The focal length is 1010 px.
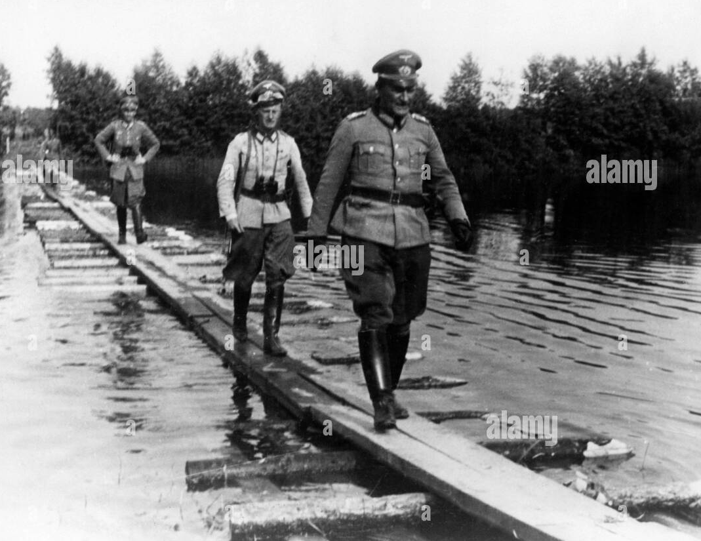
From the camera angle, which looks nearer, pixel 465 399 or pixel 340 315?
pixel 465 399

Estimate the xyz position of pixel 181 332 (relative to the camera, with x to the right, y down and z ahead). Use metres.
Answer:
(-1.70, 0.63, 10.17)

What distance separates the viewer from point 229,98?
52578mm

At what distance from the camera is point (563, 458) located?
623 cm

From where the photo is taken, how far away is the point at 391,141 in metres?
6.06

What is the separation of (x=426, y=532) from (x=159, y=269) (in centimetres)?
906

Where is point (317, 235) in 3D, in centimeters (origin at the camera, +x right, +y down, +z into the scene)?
(-20, -21, 615)

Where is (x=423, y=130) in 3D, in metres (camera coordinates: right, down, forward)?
(0.45, -0.86, 6.25)

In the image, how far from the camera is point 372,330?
5.95 metres

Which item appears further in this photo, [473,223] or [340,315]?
[473,223]

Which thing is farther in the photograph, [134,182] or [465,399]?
[134,182]

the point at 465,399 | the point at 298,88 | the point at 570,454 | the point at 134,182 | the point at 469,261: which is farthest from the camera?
the point at 298,88

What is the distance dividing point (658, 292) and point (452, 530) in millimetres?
9646

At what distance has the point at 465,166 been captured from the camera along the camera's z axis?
49828 millimetres

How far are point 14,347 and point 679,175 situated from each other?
163ft

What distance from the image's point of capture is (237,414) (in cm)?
720

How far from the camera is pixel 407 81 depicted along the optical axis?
596cm

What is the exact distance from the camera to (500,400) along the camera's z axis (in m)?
7.91

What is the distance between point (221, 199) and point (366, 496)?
11.6 ft

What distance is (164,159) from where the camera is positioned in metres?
55.3

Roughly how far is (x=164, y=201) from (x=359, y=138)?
26.5m

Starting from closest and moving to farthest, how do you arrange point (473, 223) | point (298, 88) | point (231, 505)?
point (231, 505) → point (473, 223) → point (298, 88)

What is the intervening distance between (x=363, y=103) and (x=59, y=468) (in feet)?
139
